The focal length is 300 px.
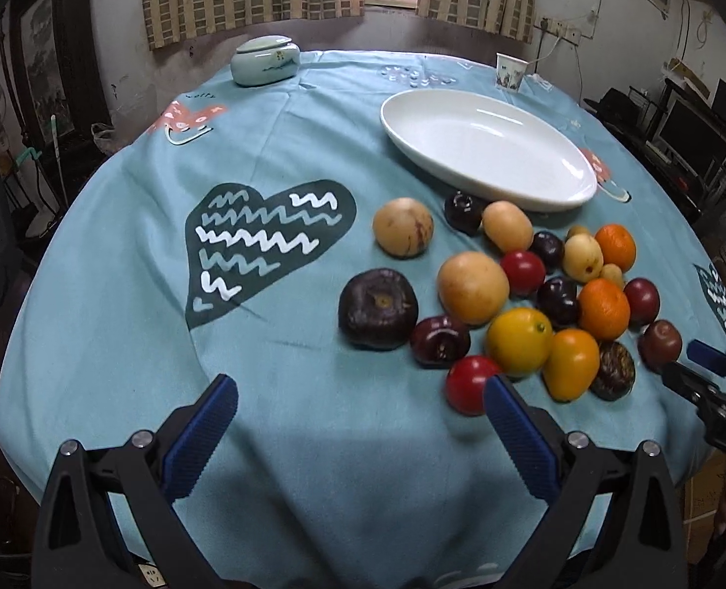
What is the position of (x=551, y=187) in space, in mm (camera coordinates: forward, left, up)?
(266, -204, 115)

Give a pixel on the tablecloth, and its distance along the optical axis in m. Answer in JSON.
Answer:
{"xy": [270, 150], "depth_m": 0.285}

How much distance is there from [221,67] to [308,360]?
4.471ft

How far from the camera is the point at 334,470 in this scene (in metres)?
0.123

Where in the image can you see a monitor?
[690, 134]

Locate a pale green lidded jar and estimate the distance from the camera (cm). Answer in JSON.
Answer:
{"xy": [265, 64], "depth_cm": 40.1}

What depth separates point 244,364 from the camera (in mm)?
157

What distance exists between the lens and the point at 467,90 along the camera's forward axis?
45.4 cm

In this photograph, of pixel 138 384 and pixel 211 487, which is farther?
pixel 138 384

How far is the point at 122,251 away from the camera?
0.652 feet

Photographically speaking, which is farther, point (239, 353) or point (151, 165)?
point (151, 165)

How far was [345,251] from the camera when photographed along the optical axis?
20.7cm

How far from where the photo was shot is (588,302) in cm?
16.0

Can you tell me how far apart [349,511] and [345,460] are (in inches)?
1.01

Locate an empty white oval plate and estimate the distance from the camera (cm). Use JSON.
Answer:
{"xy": [487, 145], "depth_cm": 30.5}

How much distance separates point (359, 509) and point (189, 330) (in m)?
0.139

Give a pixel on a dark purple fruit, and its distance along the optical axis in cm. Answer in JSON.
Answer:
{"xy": [378, 307], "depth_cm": 16.0}

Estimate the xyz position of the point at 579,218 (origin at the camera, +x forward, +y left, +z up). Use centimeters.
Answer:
(25.1, -22.8, 7.8)

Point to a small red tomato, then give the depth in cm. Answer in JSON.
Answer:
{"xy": [470, 383], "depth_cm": 13.3}

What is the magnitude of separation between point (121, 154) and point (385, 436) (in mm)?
450

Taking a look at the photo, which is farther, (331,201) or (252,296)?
(331,201)

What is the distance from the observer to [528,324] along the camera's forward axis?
0.448 feet

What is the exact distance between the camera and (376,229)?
0.653ft
